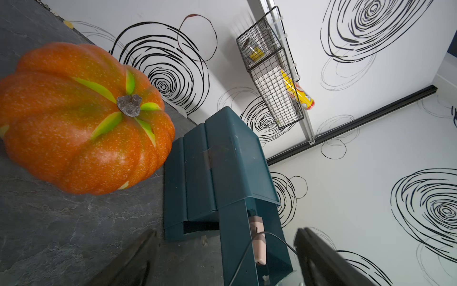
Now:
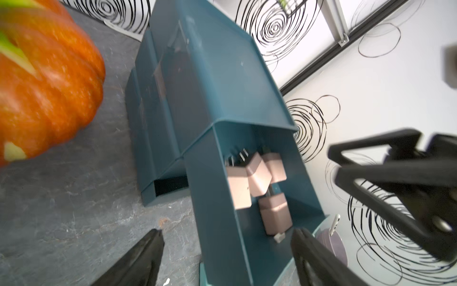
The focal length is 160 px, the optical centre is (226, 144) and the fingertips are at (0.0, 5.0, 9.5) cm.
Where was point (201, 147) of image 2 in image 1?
[234, 208]
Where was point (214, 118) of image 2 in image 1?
[247, 195]
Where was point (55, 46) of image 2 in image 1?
[165, 132]
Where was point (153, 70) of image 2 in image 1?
[203, 150]
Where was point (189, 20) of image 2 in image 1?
[236, 137]
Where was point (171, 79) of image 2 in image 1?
[218, 162]
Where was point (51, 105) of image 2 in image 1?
[153, 163]
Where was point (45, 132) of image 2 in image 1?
[143, 177]
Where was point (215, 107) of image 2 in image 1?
[247, 189]
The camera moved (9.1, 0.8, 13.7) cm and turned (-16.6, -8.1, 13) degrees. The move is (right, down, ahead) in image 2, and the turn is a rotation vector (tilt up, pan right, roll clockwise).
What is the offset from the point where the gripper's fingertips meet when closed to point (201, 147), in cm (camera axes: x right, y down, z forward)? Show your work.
Match in image 1: (234, 208)
Lens distortion: small
Without the rotation = (234, 208) rotated by (16.6, 8.1, -13) degrees = (264, 154)
Parallax in x = 264 - 201 = 63 px
Pixels from centre = 264 - 226 = 38 px
Depth = (focal length × move right - pixels from centre × move ahead) / parallax = (160 × 9.1 - 38 × 13.7) / 63 = (1456 - 520.6) / 63 = 935.4 / 63 = 14.8 cm
Right of the camera = (x - centre x) × depth / focal length = (201 - 226) × 14.8 / 160 = -2.3 cm
Down from the camera = (y - centre y) × depth / focal length = (147 - 144) × 14.8 / 160 = 0.3 cm
From the fingertips = (right, down, depth) - fingertips = (-2.3, 0.3, 14.8) - (0.0, 5.0, 9.5) = (-2.3, -4.7, 5.3) cm
Between the fingers? no
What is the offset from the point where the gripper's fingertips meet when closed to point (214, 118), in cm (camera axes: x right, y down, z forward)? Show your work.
Match in image 1: (247, 195)
Lens distortion: small
Without the rotation = (247, 195) rotated by (16.6, 8.1, -13) degrees = (275, 140)
Parallax in x = 275 - 214 = 61 px
Pixels from centre = 275 - 226 = 49 px
Depth = (focal length × move right - pixels from centre × move ahead) / parallax = (160 × 9.1 - 49 × 13.7) / 61 = (1456 - 671.3) / 61 = 784.7 / 61 = 12.9 cm
Right of the camera ≈ -1.0 cm
Down from the camera ≈ -1.9 cm
From the fingertips = (right, down, depth) - fingertips = (-1.0, -1.9, 12.9) - (0.0, 5.0, 9.5) = (-1.0, -6.9, 3.4) cm
Between the fingers? no
